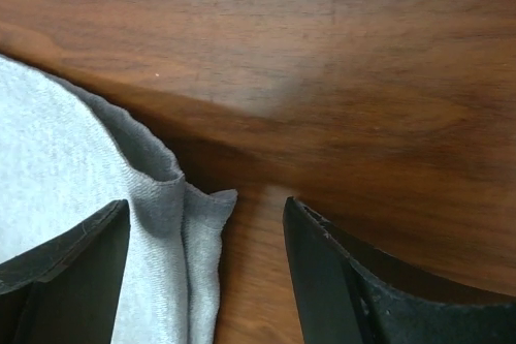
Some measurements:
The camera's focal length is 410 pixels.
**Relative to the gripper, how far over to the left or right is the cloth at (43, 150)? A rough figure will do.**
Just about 4 inches to the left.

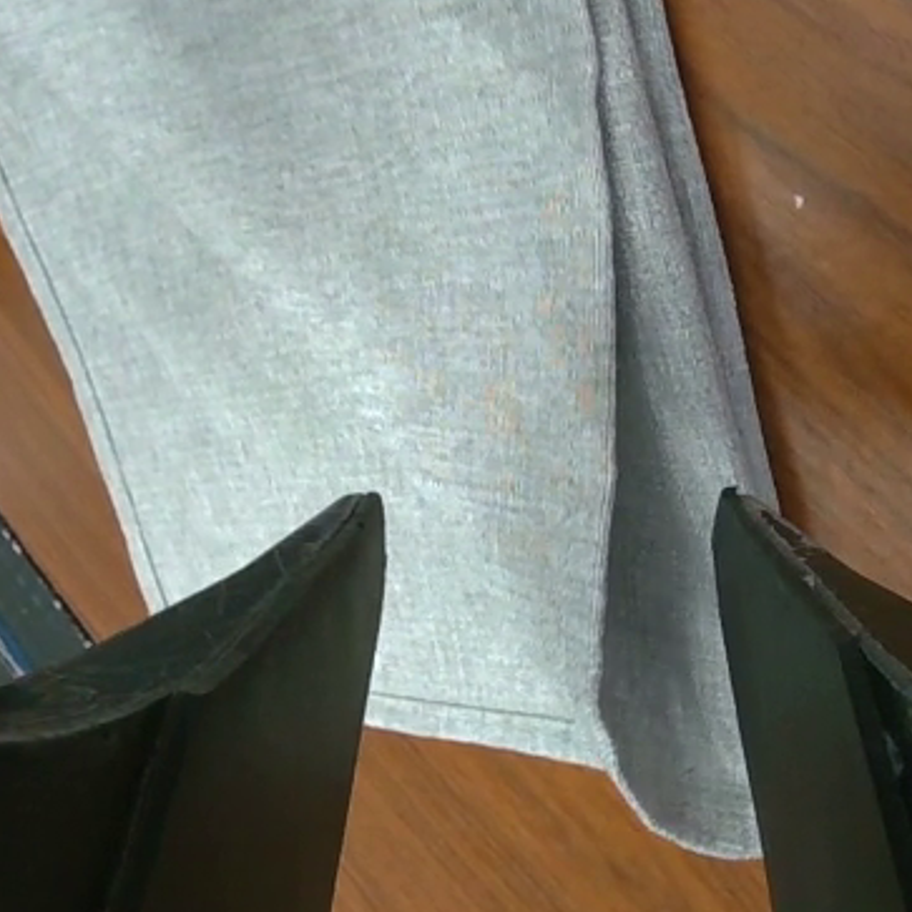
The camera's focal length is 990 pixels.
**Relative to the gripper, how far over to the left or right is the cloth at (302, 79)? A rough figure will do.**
Just about 2 inches to the left.

